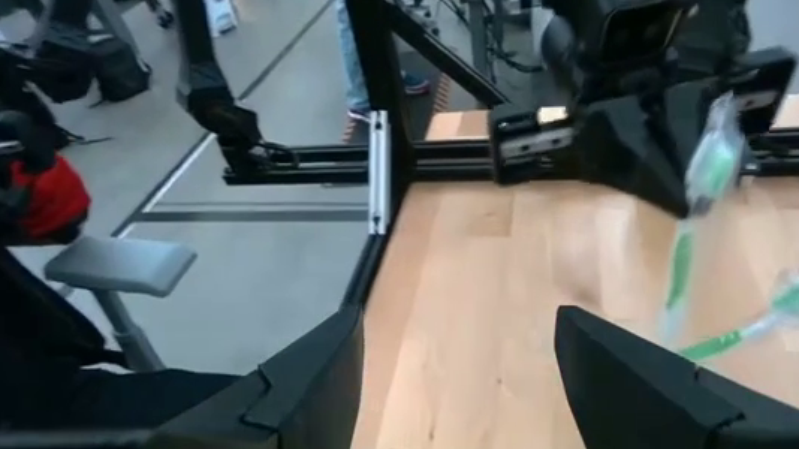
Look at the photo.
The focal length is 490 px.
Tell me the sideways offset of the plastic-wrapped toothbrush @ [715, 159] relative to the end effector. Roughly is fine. Best guess: 14 centimetres right.
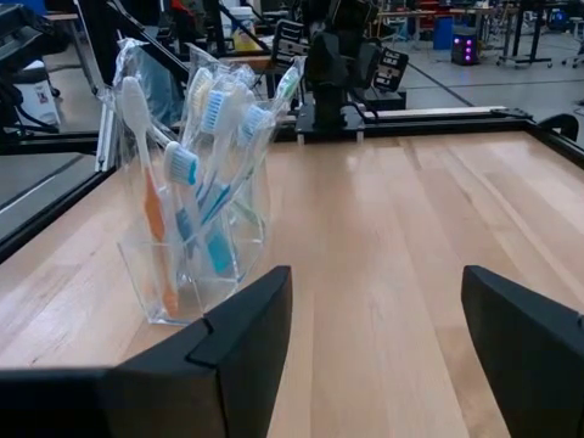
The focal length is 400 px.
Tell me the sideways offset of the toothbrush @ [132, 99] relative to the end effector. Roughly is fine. Best guess: 13 centimetres left.
